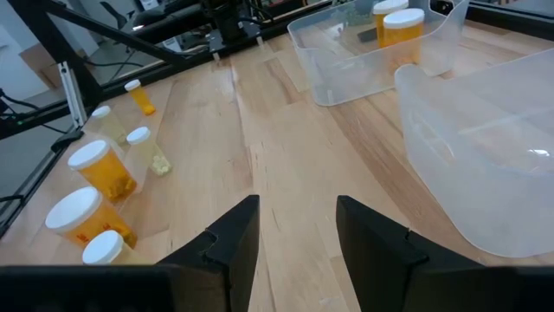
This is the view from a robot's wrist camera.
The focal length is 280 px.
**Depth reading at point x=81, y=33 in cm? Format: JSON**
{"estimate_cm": 64.9}

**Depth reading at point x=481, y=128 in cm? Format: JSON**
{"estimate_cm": 25.7}

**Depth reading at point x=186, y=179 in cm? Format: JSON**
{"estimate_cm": 33.4}

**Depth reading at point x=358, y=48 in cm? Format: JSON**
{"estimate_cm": 47.7}

